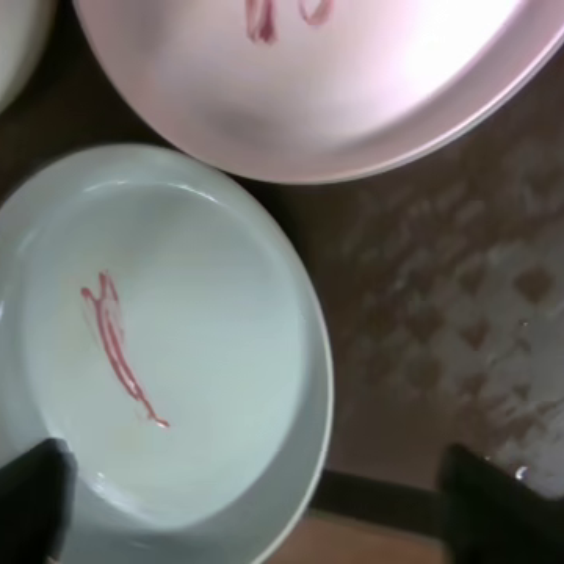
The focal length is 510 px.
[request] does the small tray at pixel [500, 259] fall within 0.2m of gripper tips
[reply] yes
